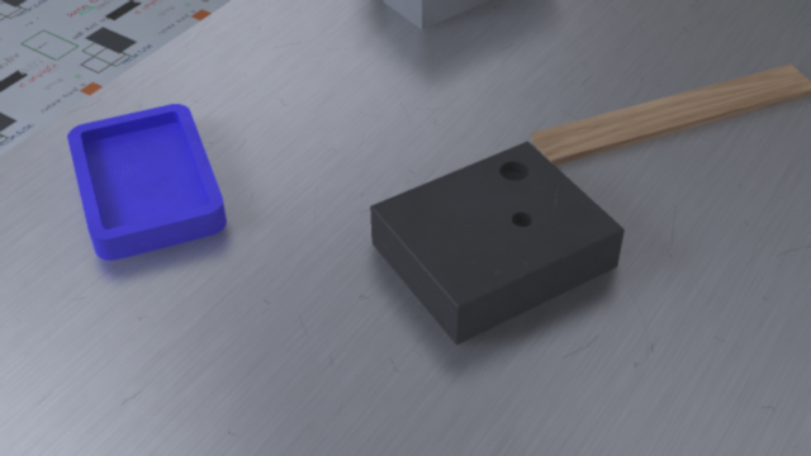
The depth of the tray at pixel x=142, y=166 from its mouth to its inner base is 0.3 inches.
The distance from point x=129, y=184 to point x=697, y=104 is 12.6 inches.
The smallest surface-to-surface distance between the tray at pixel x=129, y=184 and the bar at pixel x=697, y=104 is 6.9 inches.
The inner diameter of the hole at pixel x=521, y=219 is 0.4 inches.
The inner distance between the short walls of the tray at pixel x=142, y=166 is 3.3 inches.
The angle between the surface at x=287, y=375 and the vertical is 90 deg.
